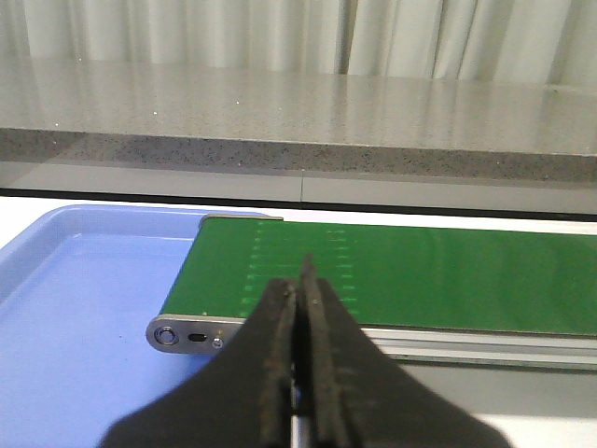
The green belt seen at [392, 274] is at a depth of 0.359 m.
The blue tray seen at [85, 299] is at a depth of 0.415 m.
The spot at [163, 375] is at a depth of 0.339 m.
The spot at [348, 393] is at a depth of 0.068 m.
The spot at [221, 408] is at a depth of 0.063 m.
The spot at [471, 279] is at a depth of 0.358 m.
